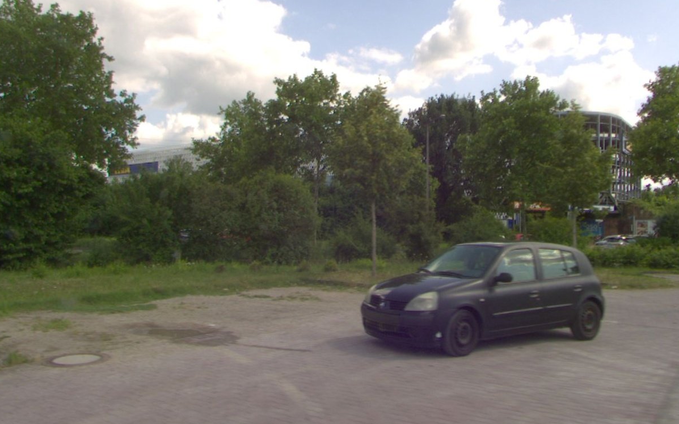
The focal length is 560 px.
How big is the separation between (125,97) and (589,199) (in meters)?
22.3

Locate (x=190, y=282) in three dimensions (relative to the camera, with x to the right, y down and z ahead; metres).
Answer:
(-3.75, 1.72, 14.14)

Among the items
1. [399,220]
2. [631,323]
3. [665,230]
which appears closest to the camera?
[631,323]

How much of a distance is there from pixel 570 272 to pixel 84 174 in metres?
18.8

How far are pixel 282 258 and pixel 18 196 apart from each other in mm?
9716

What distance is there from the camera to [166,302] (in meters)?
11.5

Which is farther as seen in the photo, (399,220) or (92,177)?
(399,220)

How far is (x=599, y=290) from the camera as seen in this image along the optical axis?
26.8ft

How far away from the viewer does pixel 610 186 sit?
62.3 ft

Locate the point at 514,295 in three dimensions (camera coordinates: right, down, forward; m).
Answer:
(2.31, 1.05, 7.27)

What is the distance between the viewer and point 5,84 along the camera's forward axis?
25.8 metres

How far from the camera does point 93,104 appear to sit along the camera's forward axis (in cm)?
2716

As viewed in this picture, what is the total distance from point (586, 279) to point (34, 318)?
28.7ft

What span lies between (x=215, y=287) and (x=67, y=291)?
343 cm

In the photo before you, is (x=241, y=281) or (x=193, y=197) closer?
(x=241, y=281)

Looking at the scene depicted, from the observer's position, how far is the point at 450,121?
204ft

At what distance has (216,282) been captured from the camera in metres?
14.4

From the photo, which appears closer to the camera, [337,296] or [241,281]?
[337,296]

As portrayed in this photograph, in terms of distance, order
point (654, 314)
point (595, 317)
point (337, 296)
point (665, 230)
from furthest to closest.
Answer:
point (665, 230) → point (337, 296) → point (654, 314) → point (595, 317)

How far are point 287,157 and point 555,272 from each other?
80.7 feet

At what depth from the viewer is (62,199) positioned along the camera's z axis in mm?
20964

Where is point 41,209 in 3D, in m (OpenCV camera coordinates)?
(-10.73, -0.08, 20.23)

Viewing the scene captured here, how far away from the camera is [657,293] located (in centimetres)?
1560
